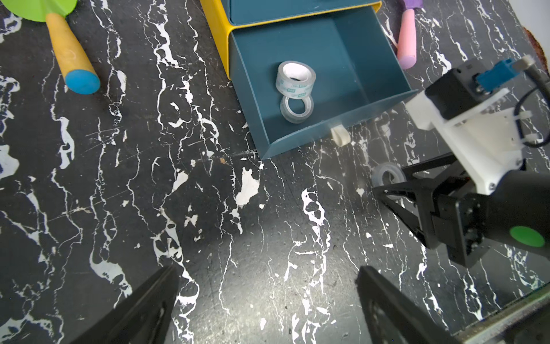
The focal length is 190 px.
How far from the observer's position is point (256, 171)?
0.746 feet

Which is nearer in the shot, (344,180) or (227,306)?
(227,306)

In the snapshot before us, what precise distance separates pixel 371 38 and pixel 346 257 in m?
0.256

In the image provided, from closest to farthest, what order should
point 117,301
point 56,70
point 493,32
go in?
point 117,301 → point 56,70 → point 493,32

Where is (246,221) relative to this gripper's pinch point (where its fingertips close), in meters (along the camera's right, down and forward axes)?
(-0.025, 0.005, 0.118)

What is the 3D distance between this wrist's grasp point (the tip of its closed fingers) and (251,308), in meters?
0.133

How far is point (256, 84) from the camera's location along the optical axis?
24.6 centimetres

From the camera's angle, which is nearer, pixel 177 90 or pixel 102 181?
pixel 102 181

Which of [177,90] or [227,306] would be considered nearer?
[227,306]

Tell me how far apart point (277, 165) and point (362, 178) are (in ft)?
0.379

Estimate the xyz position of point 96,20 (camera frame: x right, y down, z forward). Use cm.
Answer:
(-20.5, -16.4, 22.8)

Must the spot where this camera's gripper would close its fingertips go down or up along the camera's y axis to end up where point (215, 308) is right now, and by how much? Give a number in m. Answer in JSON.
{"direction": "down", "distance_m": 0.080}

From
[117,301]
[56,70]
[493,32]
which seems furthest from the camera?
[493,32]

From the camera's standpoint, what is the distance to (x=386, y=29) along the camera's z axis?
1.040 feet

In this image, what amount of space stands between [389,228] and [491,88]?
0.555 ft

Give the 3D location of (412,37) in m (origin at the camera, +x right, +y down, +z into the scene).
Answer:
(0.224, -0.190, 0.300)

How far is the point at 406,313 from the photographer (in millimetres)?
65

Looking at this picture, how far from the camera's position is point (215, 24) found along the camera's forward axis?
0.685 ft

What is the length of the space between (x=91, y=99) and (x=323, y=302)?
328 mm

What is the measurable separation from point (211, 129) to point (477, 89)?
23.3 cm

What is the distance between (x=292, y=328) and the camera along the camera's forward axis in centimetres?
20.1

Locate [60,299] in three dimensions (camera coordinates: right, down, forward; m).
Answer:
(-0.184, 0.110, 0.170)

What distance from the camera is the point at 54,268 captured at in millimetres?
173

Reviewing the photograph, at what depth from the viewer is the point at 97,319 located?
172 millimetres

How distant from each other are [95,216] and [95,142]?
0.071 meters

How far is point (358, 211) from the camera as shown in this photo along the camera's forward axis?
9.54 inches

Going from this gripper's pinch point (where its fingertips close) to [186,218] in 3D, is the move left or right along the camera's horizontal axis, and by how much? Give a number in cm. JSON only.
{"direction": "left", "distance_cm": 8.7}
